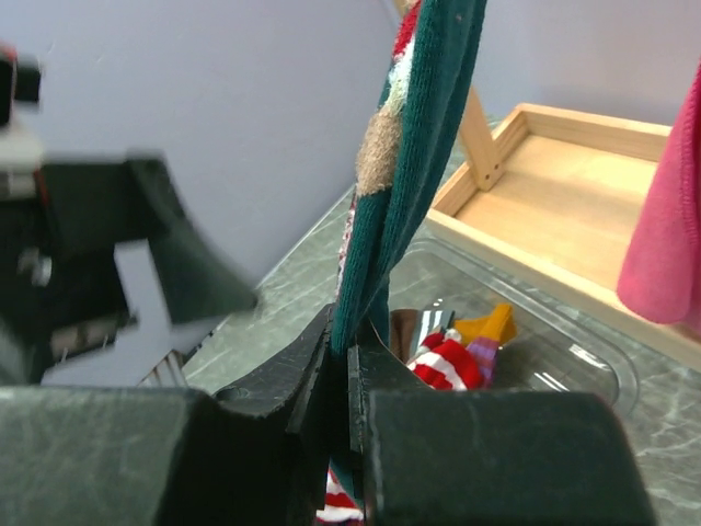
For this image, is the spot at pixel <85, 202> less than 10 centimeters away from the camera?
no
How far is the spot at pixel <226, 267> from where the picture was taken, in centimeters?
20.6 centimeters
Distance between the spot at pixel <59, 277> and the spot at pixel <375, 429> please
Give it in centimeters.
23.0 centimeters
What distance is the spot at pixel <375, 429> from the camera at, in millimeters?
38 millimeters
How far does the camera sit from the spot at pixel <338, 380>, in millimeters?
105 millimeters
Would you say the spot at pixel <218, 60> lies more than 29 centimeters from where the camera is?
yes
